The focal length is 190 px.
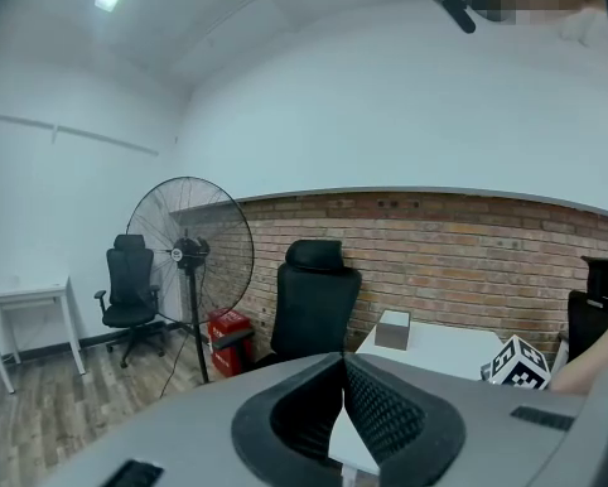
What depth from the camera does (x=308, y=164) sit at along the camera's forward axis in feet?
3.50

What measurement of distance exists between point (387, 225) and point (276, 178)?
0.73 metres

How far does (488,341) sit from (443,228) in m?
0.58

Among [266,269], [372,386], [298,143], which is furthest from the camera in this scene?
[266,269]

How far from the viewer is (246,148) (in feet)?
4.45

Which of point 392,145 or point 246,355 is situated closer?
point 392,145

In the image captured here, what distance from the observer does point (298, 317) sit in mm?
1024

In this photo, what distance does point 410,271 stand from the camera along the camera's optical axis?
86.9 centimetres

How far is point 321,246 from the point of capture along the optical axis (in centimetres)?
101.0

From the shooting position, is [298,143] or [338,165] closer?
[338,165]

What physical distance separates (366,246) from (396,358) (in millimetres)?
608

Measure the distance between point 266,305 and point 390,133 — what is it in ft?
4.43

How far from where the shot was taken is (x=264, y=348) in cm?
139.0

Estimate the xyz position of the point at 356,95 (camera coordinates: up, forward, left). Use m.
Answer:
(0.855, 0.919, -0.262)

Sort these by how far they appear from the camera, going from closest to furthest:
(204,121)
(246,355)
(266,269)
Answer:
(246,355), (266,269), (204,121)

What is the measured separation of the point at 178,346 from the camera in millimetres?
1724

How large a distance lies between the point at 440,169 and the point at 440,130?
0.21m

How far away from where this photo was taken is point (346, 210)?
3.520ft

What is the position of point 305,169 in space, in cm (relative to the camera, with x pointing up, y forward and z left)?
(42.5, 107.5, -0.3)

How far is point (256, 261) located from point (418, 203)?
115.0 centimetres

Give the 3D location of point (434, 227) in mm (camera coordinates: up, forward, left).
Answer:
(89, 813, -646)

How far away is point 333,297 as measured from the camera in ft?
3.15

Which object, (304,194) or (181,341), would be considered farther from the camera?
(181,341)
